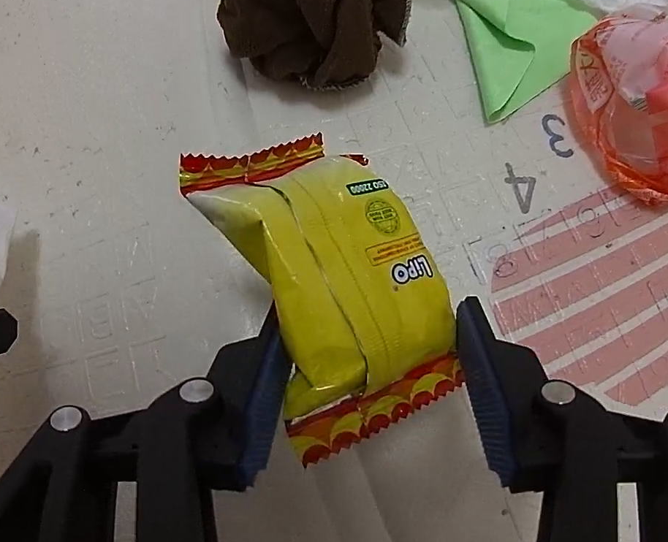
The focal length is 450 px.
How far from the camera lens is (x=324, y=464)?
15.1 cm

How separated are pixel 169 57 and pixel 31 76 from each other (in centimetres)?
10.9

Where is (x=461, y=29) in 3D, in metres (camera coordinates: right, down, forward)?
(0.068, -0.129, 0.210)

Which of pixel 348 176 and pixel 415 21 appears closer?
pixel 348 176

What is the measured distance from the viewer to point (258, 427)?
0.262 ft

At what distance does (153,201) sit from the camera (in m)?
0.19

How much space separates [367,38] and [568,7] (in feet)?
0.47

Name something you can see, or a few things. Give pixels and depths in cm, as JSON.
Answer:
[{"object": "yellow snack packet", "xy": [341, 267], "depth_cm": 10.2}]

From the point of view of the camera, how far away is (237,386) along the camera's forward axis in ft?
0.28

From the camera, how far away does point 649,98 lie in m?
0.14

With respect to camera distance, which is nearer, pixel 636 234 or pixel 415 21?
pixel 636 234

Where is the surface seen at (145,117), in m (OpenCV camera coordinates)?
(-0.097, -0.073, 0.203)

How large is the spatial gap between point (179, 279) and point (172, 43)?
0.14 meters

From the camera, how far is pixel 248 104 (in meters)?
0.20

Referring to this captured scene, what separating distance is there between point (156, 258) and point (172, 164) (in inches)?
1.78

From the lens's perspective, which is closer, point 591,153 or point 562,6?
point 591,153

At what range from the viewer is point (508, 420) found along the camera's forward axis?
0.238 feet

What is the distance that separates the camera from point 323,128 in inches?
7.63
